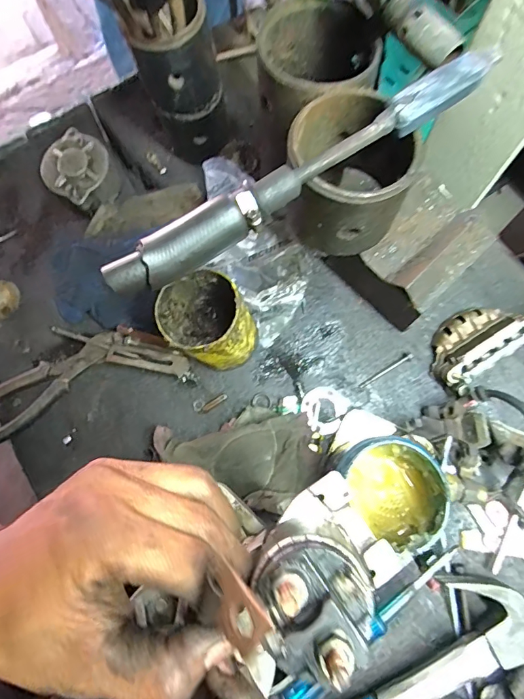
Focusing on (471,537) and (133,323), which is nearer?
(471,537)

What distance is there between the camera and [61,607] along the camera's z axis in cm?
17.5

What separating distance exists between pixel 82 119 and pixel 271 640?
62.8cm

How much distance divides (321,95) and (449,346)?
288 millimetres

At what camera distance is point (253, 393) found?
0.47 meters

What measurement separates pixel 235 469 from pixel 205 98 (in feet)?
1.25

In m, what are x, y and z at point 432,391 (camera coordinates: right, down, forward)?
(0.182, 0.044, 0.466)

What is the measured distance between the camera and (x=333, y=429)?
453 millimetres

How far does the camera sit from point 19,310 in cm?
52.2

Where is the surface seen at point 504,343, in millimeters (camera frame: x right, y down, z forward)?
(248, -6, 440)

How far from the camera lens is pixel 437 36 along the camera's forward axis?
268 millimetres

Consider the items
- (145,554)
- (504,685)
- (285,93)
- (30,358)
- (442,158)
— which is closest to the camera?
(145,554)

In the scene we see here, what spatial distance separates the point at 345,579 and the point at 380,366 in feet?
1.01

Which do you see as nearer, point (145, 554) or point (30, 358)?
point (145, 554)

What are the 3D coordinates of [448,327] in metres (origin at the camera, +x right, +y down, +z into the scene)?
(0.202, -0.024, 0.468)

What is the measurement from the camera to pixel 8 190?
556 mm

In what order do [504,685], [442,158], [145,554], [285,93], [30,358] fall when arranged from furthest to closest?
[442,158]
[30,358]
[504,685]
[285,93]
[145,554]

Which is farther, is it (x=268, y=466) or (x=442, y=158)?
(x=442, y=158)

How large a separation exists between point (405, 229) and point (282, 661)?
14.73 inches

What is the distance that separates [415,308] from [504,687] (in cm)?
34.2

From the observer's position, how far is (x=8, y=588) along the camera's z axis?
17.6 centimetres

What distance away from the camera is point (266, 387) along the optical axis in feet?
1.56

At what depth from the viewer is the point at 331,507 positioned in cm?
27.1
